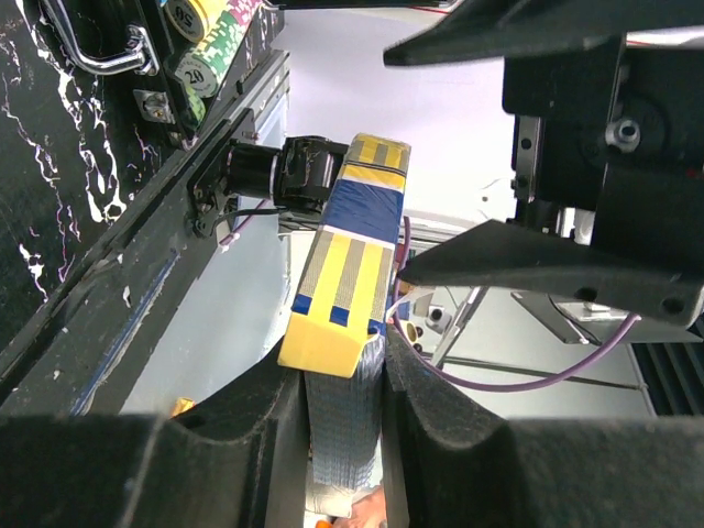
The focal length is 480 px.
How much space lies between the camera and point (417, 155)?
84.9 centimetres

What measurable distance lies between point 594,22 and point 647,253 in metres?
0.102

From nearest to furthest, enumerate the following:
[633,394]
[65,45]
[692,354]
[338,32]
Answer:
[65,45] → [338,32] → [692,354] → [633,394]

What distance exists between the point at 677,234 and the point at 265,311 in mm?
800

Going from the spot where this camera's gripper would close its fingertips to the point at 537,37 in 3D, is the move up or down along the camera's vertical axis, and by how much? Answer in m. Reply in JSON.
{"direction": "up", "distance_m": 0.095}

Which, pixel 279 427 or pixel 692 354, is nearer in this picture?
pixel 279 427

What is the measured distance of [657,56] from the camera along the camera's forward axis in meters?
0.187

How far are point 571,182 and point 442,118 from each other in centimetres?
60.5

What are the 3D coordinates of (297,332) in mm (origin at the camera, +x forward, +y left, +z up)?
(100, 11, -14)

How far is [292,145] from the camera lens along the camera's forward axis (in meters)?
0.532

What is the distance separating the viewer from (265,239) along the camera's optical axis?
833mm

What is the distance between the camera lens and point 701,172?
0.189 m

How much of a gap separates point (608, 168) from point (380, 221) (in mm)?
130

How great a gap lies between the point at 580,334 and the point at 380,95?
514 mm

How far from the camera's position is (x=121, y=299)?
15.14 inches

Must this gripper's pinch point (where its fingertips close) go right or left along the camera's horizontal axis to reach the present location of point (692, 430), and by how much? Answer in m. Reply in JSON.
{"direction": "right", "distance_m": 0.027}

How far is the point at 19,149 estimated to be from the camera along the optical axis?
9.90 inches

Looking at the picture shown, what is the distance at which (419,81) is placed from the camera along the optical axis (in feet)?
2.500

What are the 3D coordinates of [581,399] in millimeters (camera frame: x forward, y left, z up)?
(3173, -1543, -913)

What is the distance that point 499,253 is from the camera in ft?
0.701

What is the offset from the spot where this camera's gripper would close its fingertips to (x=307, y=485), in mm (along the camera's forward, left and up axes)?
(-27, 9, -38)

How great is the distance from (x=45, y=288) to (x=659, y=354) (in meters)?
3.728

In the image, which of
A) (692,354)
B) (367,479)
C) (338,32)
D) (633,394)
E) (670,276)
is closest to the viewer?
(367,479)

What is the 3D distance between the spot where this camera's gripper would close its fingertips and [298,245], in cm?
97.3

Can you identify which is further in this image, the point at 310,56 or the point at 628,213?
the point at 310,56

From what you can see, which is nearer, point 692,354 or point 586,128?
point 586,128

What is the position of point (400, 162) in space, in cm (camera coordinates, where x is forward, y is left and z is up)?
(15.4, -1.6, 3.3)
